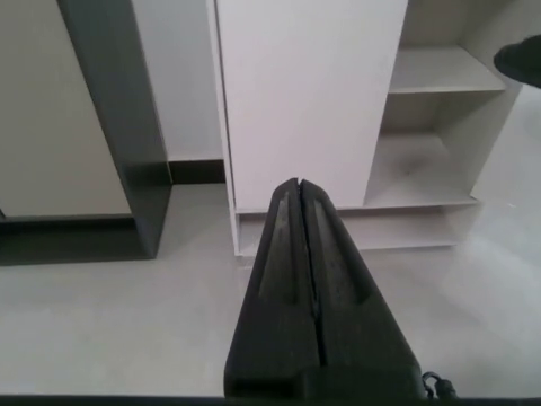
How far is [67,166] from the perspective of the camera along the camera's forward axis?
463 mm

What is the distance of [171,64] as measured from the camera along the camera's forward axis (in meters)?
0.585

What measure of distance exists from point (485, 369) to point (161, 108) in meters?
0.622

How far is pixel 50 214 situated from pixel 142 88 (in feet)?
0.747

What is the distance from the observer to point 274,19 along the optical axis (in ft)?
1.163

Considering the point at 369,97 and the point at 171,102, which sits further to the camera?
the point at 171,102

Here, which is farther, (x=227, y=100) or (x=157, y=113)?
(x=157, y=113)

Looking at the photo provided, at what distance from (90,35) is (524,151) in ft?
1.721

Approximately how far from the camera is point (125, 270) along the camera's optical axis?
58.6cm

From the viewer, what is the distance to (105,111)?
42.7cm

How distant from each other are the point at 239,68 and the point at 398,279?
394mm

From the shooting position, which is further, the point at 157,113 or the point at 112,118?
the point at 157,113

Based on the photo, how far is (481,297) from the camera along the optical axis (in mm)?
550

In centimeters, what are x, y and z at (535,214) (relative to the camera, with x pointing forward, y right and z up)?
(48.3, 35.0, -1.6)

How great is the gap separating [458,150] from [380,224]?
0.166 meters

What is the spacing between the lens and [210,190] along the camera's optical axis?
707 mm

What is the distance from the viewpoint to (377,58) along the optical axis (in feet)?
1.252

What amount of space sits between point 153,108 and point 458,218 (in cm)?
52.3

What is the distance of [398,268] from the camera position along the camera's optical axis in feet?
1.916

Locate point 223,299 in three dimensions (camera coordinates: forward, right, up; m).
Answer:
(0.547, -0.070, -0.143)

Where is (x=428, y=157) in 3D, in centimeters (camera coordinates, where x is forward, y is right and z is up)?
(60.2, 25.8, 7.4)
